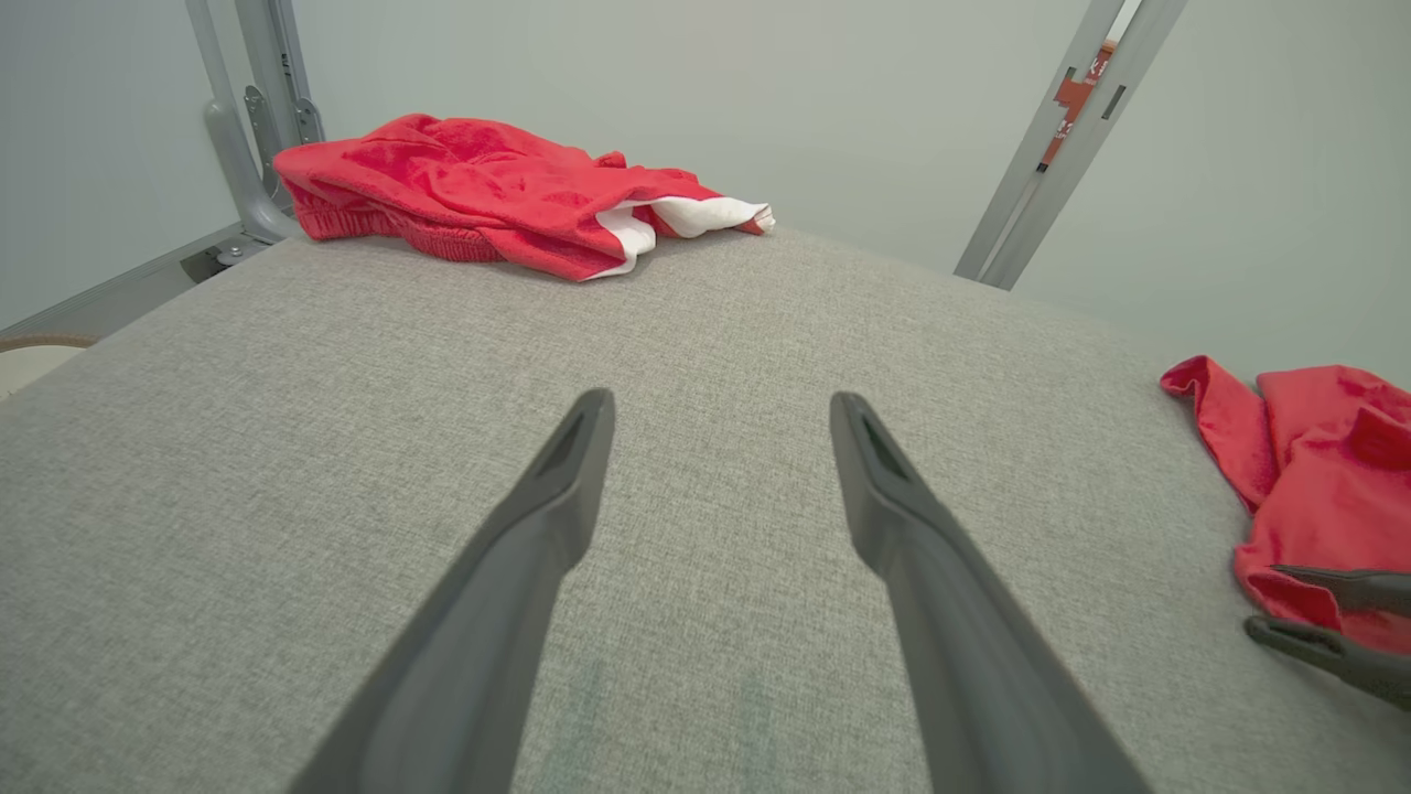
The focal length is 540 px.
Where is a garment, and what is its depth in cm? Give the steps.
Location: (463, 185)
Opposite edges: (274, 159), (712, 229)
Span in pixels = sqrt((712 - 274)^2 + (229 - 159)^2) = 444 px
Physical span: about 25.3 cm
Depth = focal length * physical span / span in pixels = 540 * 25.3 / 444 = 30.8 cm
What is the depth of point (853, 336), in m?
0.297
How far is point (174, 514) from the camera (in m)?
0.168
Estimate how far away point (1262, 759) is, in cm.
16.1
